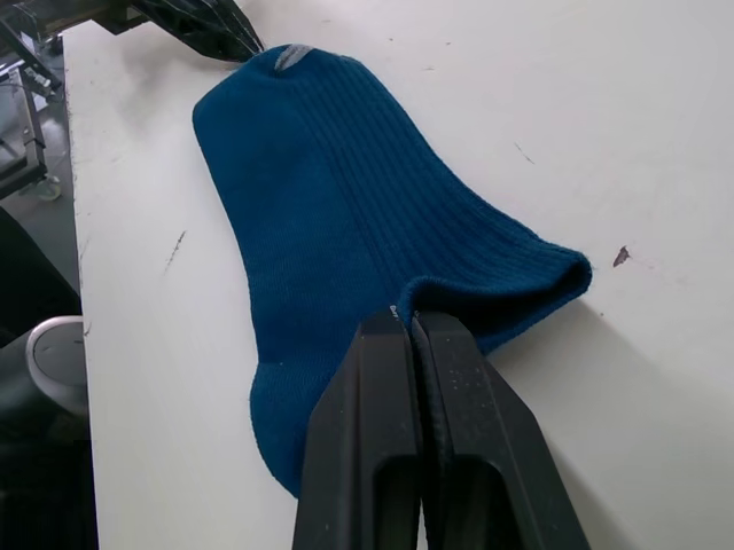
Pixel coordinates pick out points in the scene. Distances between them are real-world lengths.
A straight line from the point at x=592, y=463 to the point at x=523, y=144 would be 9.8 cm long.
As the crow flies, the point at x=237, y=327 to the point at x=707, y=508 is 12.7 cm.
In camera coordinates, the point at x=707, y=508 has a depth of 8.8 cm.
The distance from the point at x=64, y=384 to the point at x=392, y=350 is 29.3 cm.
